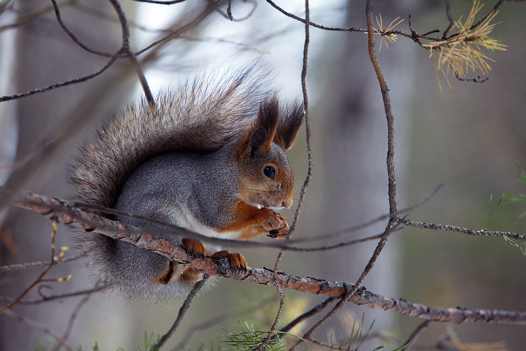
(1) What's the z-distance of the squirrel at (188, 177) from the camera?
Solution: 43.1 cm
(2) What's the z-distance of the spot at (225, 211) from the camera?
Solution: 42.8 cm
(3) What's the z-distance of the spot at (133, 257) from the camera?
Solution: 39.7 cm
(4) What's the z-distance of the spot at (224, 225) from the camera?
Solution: 42.6 cm
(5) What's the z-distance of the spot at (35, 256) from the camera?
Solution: 60.8 cm
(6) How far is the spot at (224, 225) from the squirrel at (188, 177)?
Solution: 4.9 cm
